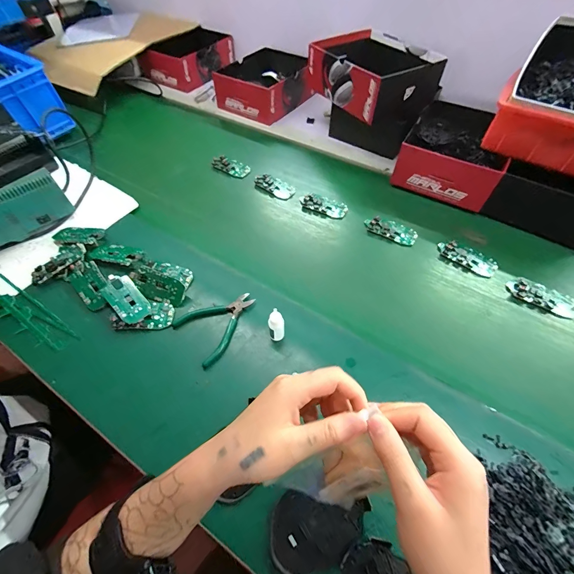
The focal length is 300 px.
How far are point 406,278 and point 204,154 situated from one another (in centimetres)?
57.3

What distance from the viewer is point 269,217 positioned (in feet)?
2.06

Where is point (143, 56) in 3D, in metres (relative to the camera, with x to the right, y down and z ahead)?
(-0.442, -0.706, 0.918)

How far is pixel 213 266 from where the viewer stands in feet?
1.84

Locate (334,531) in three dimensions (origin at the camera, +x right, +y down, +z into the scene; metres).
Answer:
(0.051, 0.267, 0.336)

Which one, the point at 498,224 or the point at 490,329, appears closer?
the point at 490,329

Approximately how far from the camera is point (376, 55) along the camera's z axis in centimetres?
73.7

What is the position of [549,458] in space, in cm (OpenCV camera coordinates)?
(31.3, 20.5, 36.9)

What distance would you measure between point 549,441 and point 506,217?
1.324 ft

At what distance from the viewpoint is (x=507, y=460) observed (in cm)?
36.9

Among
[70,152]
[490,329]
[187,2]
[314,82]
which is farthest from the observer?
[187,2]

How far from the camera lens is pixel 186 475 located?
24.7 centimetres

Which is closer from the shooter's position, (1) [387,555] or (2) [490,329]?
(1) [387,555]

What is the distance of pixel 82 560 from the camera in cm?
26.4

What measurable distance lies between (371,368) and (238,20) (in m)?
1.29

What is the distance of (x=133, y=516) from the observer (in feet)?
0.85

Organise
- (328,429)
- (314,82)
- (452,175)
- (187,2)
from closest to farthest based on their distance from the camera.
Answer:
(328,429), (452,175), (314,82), (187,2)

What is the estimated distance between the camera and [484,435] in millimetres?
387

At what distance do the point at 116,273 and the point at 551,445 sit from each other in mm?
678

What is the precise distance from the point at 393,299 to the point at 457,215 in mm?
261

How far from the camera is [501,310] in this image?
1.625ft

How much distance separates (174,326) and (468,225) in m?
0.58
